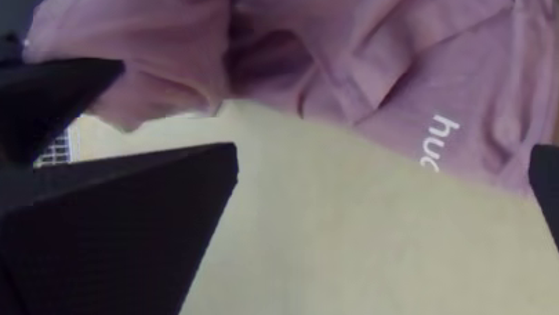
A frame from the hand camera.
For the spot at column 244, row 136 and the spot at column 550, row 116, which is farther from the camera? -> the spot at column 244, row 136
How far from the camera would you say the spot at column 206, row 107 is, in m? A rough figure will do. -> 0.27 m
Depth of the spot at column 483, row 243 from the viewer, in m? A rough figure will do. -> 0.28 m
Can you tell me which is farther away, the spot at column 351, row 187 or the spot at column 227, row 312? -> the spot at column 227, row 312
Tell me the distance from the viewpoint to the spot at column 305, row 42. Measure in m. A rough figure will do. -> 0.31 m
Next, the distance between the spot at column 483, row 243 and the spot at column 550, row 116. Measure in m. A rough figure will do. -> 0.10 m
